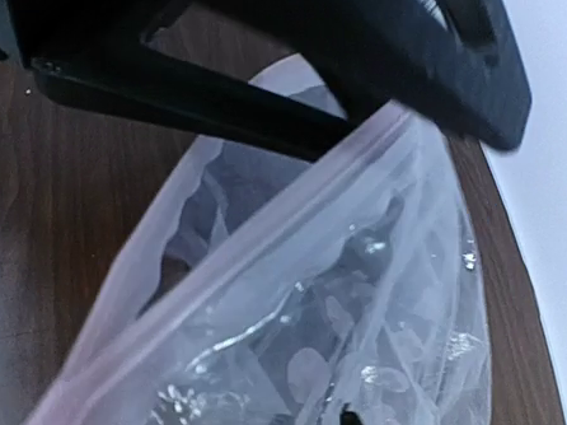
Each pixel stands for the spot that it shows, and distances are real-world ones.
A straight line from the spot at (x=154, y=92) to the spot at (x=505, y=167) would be 65 cm long.
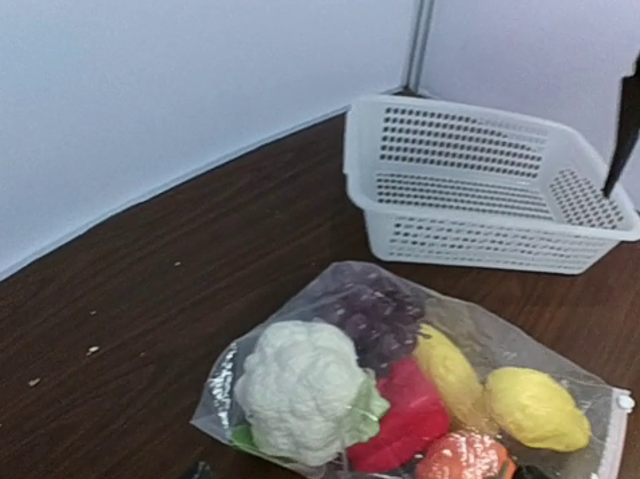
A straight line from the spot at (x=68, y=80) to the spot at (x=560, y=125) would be 66 cm long.
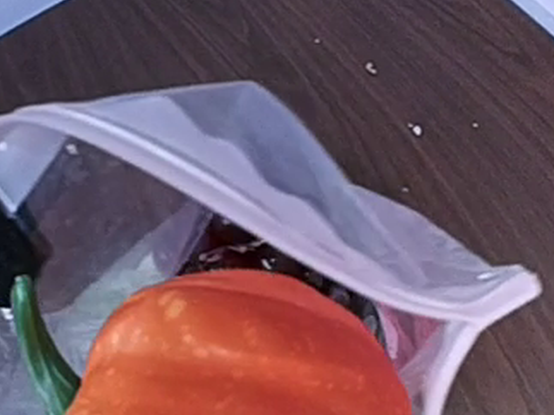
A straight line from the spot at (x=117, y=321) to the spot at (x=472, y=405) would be 31 cm long.
